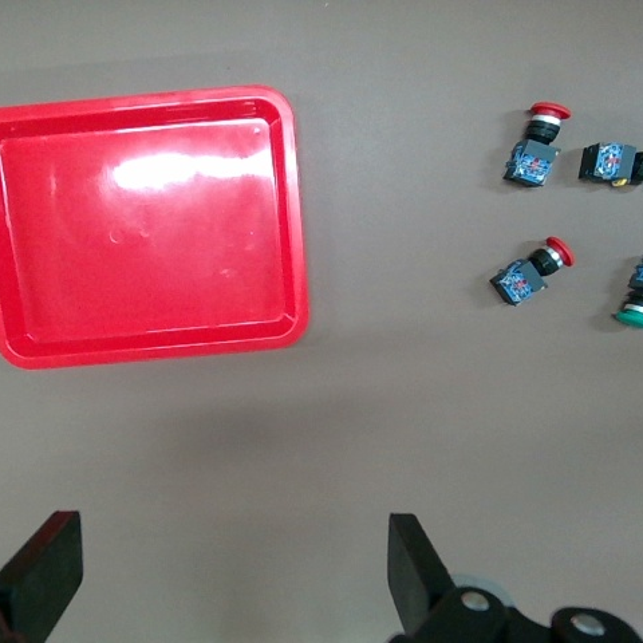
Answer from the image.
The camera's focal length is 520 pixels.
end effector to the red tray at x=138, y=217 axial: 39.9 centimeters.
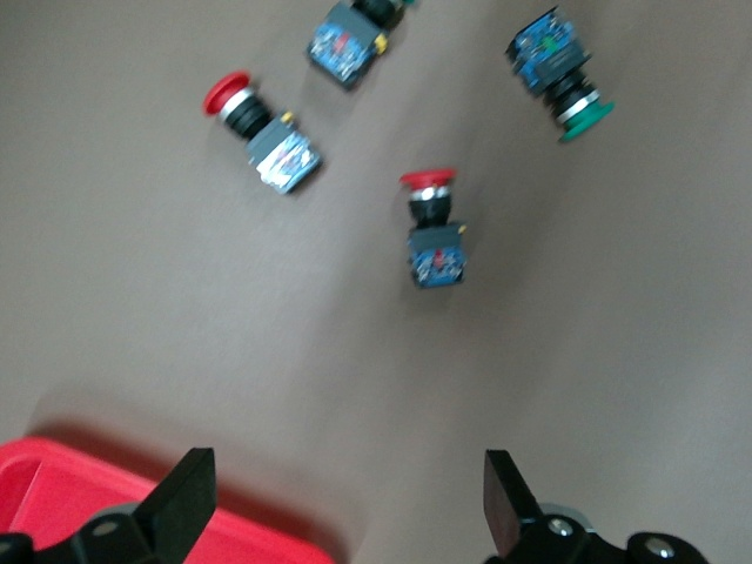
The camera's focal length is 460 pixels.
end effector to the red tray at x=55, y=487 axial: 16.4 centimeters.
